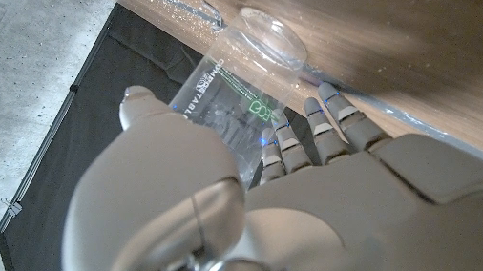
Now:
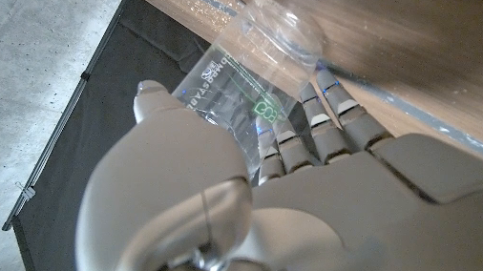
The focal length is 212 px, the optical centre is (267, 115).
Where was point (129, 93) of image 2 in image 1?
[118, 104]
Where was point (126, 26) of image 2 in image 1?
[114, 38]
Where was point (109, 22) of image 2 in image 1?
[98, 35]
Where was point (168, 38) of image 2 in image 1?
[156, 48]
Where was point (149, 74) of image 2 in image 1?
[138, 84]
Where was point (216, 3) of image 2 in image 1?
[189, 8]
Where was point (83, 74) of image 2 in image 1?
[72, 86]
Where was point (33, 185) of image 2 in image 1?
[20, 201]
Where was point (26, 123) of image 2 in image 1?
[13, 137]
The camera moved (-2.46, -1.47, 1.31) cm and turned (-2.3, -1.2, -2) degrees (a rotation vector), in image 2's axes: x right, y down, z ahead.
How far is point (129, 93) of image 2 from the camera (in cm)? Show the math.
In image 1: (118, 104)
Lens distortion: small
With the camera's turn undone = (118, 104) rotated by (2.3, 1.2, 2) degrees = (125, 91)
Parallax in x = 125 - 129 = -4 px, too small to triangulate
Depth by eye ~ 67.0 cm
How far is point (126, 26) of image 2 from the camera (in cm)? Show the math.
In image 1: (114, 38)
Lens distortion: small, but non-square pixels can throw off triangulation
Depth by eye ~ 74.7 cm
